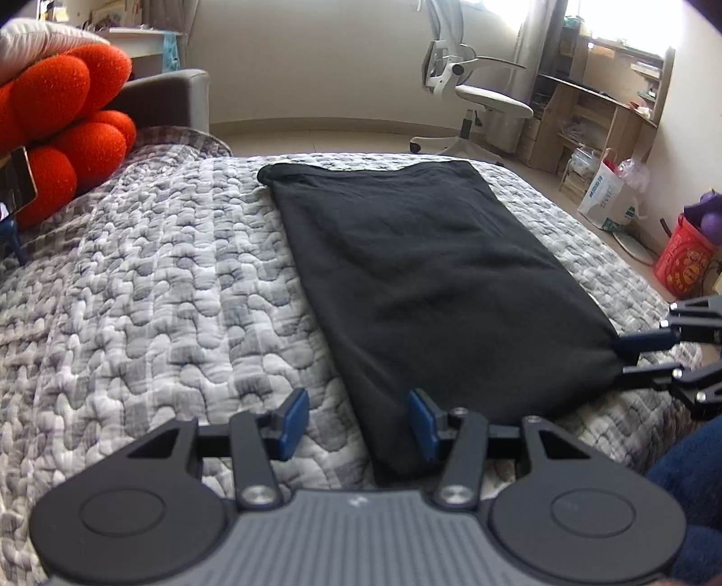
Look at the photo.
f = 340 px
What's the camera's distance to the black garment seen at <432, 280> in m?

roughly 0.23 m

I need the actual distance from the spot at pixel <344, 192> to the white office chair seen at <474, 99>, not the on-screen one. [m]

roughly 1.42 m

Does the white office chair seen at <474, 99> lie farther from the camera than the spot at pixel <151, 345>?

yes

